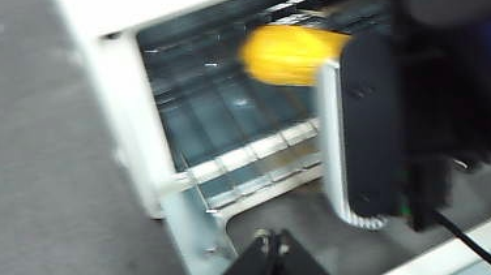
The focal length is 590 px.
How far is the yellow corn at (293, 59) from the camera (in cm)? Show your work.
True span ≈ 4.1 cm
Edge pixels: (292, 84), (295, 24)
Span in the image = √((295 − 292)² + (84 − 24)²) = 60 px
Distance = focal length × true span ÷ span in the image = 590 × 4.1 ÷ 60 = 40.3 cm
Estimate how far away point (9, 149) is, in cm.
50.8
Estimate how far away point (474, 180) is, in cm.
46.8
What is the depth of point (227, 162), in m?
0.421
